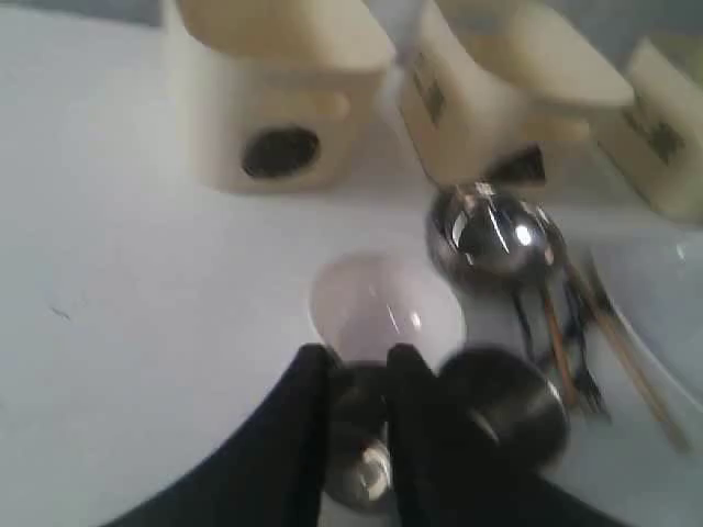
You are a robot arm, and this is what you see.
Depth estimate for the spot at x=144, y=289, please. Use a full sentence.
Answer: The distance from the camera to the spot at x=144, y=289 is 387 millimeters.
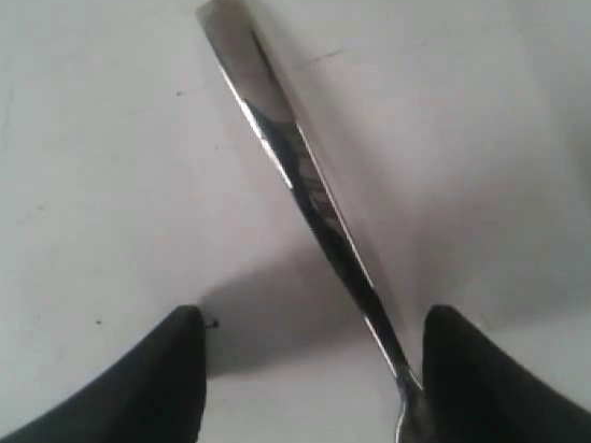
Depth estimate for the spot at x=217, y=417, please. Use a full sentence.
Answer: The distance from the camera to the spot at x=217, y=417 is 132 millimeters.
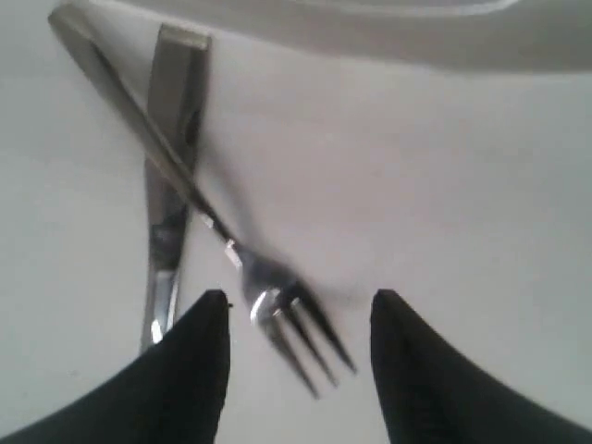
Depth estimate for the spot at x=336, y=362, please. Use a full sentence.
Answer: The distance from the camera to the spot at x=336, y=362 is 170 millimeters.
